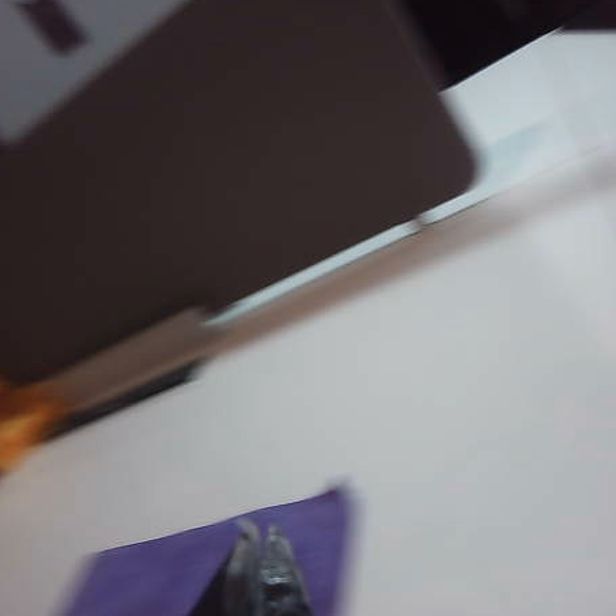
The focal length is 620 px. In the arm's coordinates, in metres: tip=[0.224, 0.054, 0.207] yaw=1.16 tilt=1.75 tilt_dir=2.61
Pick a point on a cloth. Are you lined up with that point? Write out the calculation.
Cloth: pixel (193, 577)
Spot straight below the gripper: below the image
Gap right in the image ~ -0.217 m
Gap up in the image ~ 0.270 m
Image right, in the arm's axes = (cos(yaw), sin(yaw)) = (cos(1.16), sin(1.16)) = (0.399, 0.917)
Image up, in the arm's axes = (-sin(yaw), cos(yaw)) = (-0.917, 0.399)
Move = gap right * image right + gap up * image up = -0.217 * (0.399, 0.917) + 0.270 * (-0.917, 0.399) = (-0.334, -0.091) m
Goal = tip + move = (0.224, 0.054) + (-0.334, -0.091) = (-0.110, -0.037) m
Length of the move = sqrt((-0.334)**2 + (-0.091)**2) = 0.346 m
Lined up (within 0.02 m)? 0.346 >= 0.02, so no
